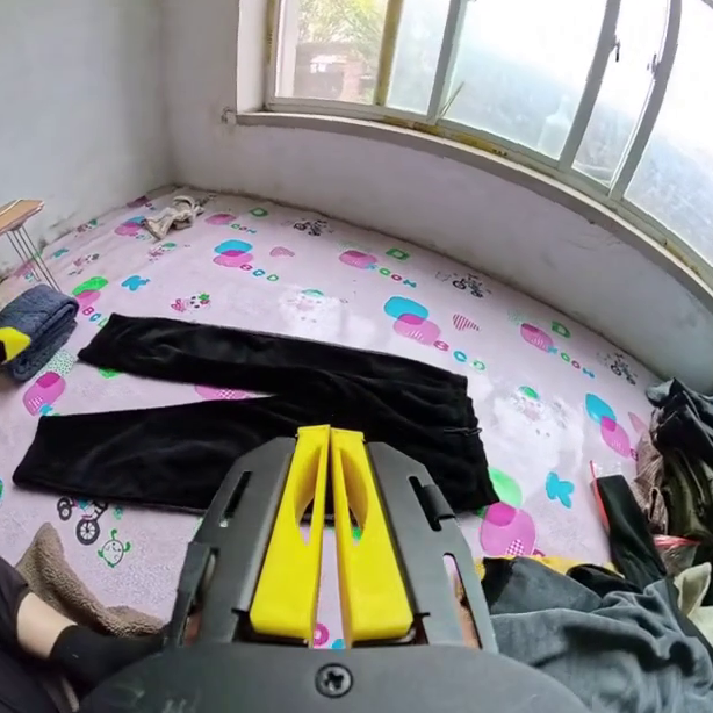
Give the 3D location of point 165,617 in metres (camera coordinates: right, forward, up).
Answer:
(-0.429, 0.491, -0.562)

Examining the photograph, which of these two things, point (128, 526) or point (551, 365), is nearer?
point (128, 526)

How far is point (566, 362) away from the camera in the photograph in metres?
1.449

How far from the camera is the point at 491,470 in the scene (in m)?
0.895

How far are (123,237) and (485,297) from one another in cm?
212.8

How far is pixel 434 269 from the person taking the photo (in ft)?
6.019

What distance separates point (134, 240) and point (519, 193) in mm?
2162

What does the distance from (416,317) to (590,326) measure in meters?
1.272

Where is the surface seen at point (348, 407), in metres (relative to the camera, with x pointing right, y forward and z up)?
(-0.021, 0.945, -0.146)

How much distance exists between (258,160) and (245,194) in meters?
0.291

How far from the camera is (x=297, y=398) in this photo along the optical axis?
0.957m

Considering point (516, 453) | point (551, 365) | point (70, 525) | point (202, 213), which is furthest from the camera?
point (202, 213)

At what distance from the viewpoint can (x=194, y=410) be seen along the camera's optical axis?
0.875 m

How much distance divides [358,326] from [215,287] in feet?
2.119

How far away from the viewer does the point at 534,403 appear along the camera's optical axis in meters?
1.164

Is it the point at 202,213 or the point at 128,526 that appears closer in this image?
the point at 128,526

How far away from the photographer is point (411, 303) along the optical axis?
1497 mm

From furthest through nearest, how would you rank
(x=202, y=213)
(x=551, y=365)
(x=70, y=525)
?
(x=202, y=213) → (x=551, y=365) → (x=70, y=525)

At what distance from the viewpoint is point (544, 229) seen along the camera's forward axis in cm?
164.6

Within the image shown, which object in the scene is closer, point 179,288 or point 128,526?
point 128,526

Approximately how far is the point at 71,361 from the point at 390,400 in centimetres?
117.6

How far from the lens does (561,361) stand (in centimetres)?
144.7

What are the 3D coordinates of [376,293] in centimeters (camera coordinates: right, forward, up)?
(9.4, 151.0, 29.1)
